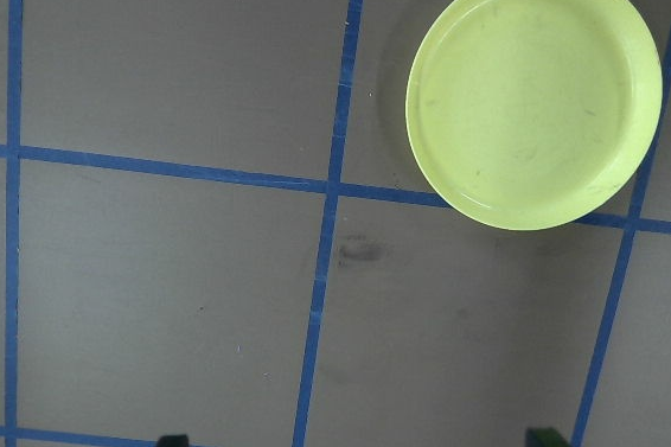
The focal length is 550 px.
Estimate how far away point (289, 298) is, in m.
0.45
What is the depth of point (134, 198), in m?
0.43
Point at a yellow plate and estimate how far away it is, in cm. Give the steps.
Position in the image: (534, 96)
Opposite edges: (438, 193), (630, 1)
Apparent size = sqrt((630 - 438)^2 + (193 - 1)^2) = 272 px
Real size: about 18.7 cm
Distance = focal length * real size / apparent size = 550 * 18.7 / 272 = 37.8 cm
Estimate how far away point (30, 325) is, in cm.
44.9
